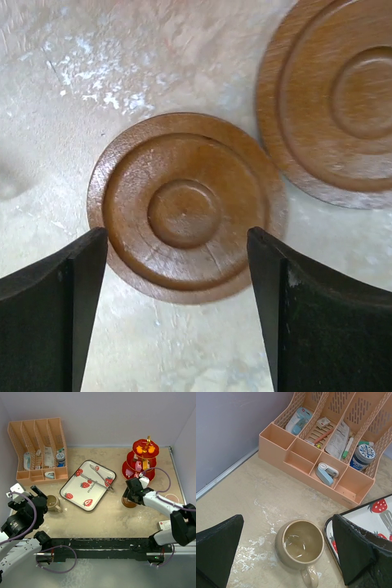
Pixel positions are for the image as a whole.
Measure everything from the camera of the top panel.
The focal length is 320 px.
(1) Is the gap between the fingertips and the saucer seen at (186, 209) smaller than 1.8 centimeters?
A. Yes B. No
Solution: B
